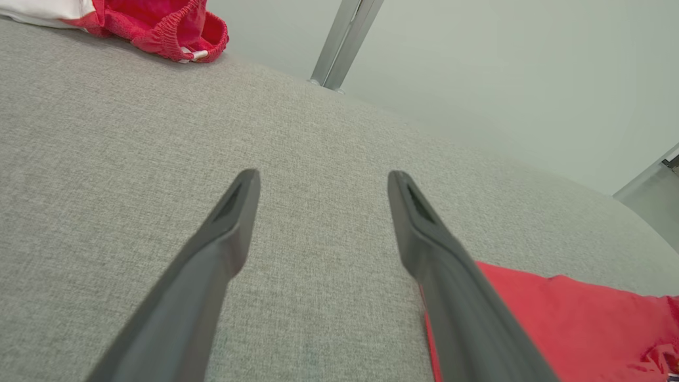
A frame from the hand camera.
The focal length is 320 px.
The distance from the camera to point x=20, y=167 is 0.16 m.
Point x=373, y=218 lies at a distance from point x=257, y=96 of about 0.17 m.
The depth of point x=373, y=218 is 0.25 m.
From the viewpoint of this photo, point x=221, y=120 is 0.26 m away.
